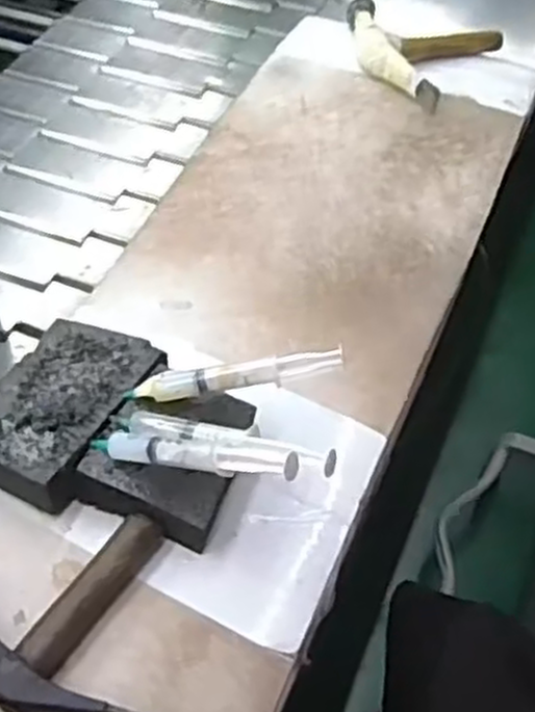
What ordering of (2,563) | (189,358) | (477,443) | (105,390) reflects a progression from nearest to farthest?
1. (2,563)
2. (105,390)
3. (189,358)
4. (477,443)

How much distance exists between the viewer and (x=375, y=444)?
0.563 meters

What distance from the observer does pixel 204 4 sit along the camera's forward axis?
1.050 metres

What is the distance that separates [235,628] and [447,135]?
0.508 meters

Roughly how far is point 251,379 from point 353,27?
0.523 meters

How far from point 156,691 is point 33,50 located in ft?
2.544

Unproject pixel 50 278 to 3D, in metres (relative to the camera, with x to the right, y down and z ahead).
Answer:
(-0.190, -0.067, 0.725)

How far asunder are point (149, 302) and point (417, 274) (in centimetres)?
21.0

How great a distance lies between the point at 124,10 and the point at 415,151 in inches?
17.96

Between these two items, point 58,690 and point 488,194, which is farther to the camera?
point 488,194

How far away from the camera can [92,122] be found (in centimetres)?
88.9

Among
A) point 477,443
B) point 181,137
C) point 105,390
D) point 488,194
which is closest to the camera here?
point 105,390

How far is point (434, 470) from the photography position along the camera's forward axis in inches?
56.11

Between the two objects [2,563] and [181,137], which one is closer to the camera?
[2,563]

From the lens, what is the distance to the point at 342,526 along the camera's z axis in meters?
0.520

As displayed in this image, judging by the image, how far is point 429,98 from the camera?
0.812m

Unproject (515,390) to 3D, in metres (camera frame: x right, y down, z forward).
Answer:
(0.453, 0.069, 1.577)

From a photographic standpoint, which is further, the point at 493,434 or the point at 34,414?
the point at 493,434

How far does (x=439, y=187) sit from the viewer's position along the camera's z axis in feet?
2.436

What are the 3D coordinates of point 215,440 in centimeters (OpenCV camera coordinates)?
(-3.0, 4.9, 46.9)

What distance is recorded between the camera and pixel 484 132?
31.16 inches

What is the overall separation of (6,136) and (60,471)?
492 millimetres

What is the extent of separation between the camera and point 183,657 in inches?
18.00
